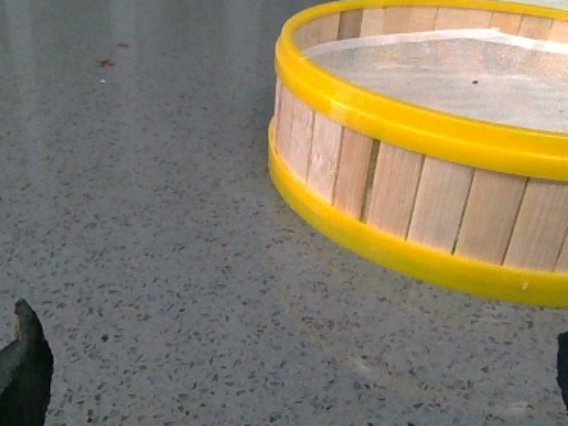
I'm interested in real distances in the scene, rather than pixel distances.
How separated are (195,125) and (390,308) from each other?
0.185 metres

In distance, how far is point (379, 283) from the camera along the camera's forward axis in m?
0.240

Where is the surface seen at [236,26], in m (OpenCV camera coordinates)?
(-0.046, -0.180, 0.589)

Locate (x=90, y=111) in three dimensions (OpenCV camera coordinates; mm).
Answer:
(-120, -63, 370)

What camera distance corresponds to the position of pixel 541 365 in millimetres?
208

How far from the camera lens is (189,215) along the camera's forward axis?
0.895 feet

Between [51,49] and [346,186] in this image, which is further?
[51,49]

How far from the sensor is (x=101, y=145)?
33.0 cm

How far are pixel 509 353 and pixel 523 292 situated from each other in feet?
0.100

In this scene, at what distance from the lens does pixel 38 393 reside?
3.56 inches

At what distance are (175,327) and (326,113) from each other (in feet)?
0.336

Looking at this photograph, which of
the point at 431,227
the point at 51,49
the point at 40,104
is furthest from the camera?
the point at 51,49

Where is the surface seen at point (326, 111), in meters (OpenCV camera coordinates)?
(0.017, -0.040, 0.243)

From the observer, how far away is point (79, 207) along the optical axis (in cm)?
27.2

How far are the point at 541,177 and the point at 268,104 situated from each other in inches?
8.79

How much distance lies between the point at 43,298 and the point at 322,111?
129 mm

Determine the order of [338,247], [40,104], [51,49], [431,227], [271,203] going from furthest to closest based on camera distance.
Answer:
[51,49] → [40,104] → [271,203] → [338,247] → [431,227]

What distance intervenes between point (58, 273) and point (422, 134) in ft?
0.476

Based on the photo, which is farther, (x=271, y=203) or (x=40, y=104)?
(x=40, y=104)

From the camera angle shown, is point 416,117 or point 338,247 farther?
point 338,247

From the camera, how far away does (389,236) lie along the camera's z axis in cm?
24.2

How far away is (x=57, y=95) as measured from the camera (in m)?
0.392

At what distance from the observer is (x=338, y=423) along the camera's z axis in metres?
0.179
